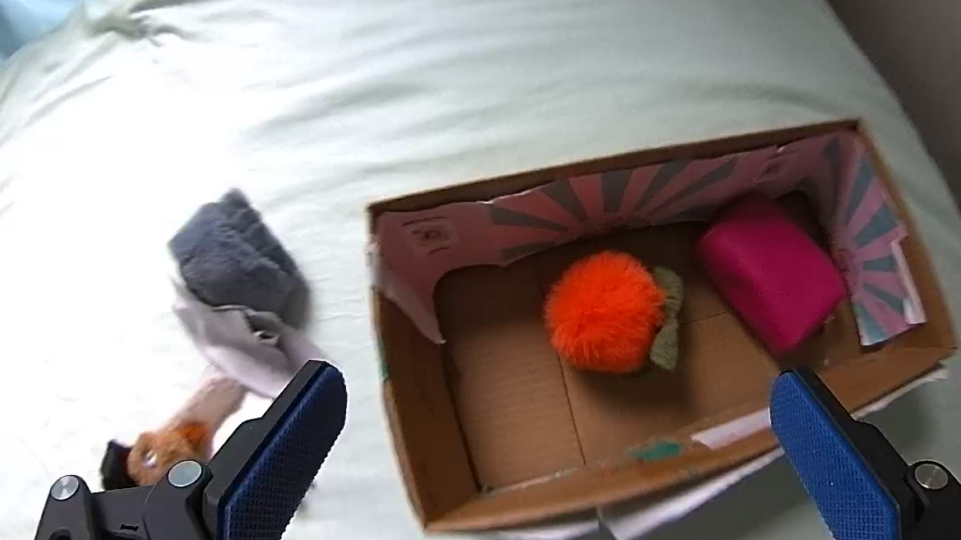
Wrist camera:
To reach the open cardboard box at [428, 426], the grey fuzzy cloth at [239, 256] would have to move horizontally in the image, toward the right.
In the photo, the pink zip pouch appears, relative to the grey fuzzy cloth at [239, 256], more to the right.
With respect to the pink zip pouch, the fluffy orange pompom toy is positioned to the left in the frame.
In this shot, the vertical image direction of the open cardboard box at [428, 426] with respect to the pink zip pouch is down.
